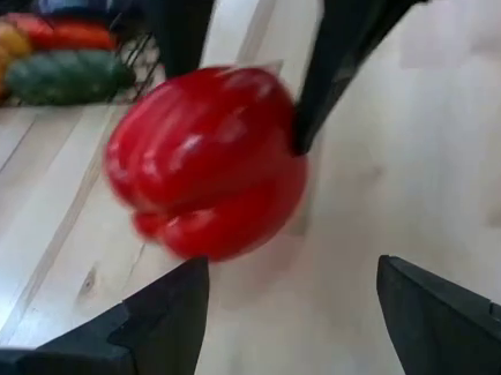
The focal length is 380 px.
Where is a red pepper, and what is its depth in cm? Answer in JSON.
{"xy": [207, 173], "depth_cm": 13.1}
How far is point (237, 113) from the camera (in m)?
0.135
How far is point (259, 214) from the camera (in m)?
0.146
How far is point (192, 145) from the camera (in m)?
0.128
